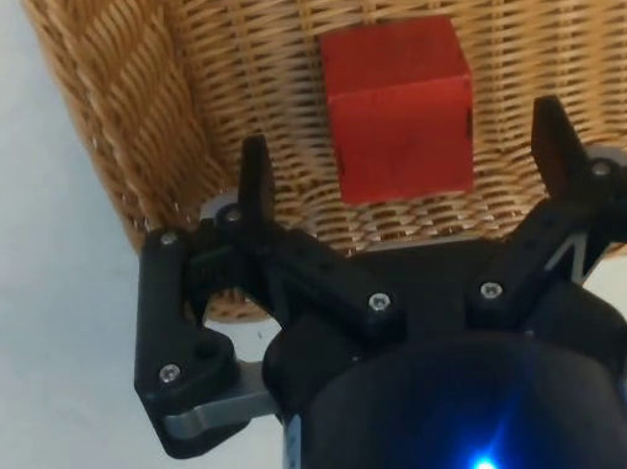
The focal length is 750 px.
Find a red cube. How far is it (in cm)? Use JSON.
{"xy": [398, 78], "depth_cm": 26.2}
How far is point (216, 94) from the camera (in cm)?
31.3
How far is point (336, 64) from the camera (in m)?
0.276
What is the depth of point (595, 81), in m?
0.319
